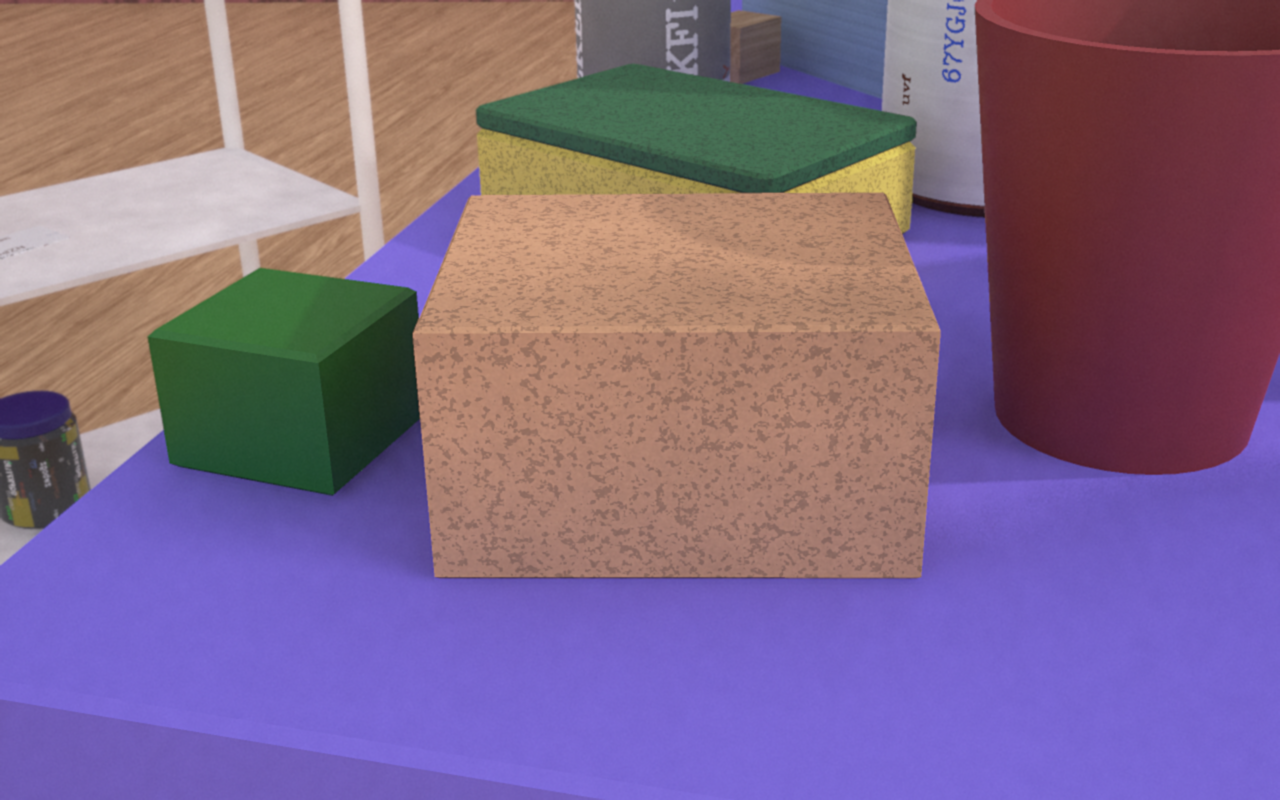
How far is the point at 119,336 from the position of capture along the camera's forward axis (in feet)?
6.183

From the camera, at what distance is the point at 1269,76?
242 millimetres

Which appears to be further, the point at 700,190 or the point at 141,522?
the point at 700,190

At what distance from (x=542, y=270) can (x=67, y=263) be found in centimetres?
116.3

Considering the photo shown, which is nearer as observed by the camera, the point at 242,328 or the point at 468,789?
the point at 468,789

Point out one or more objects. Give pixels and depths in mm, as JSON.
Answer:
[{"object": "block", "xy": [288, 378], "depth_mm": 274}]

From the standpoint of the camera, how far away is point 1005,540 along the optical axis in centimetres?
26.5

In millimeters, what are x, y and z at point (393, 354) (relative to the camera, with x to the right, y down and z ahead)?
(-49, -9, 296)

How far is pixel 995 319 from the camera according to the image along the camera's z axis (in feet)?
0.975

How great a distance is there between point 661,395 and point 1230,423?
4.64 inches

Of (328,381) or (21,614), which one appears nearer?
(21,614)

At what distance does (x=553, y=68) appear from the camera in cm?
314.9

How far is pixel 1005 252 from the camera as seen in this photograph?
0.931ft

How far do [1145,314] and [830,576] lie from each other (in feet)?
0.248

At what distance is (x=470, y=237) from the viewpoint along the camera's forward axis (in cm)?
27.4

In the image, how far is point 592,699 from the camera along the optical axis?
0.741 feet

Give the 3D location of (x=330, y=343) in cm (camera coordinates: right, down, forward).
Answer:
(-5.7, -1.0, 27.5)

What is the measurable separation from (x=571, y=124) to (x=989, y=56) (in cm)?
15.0
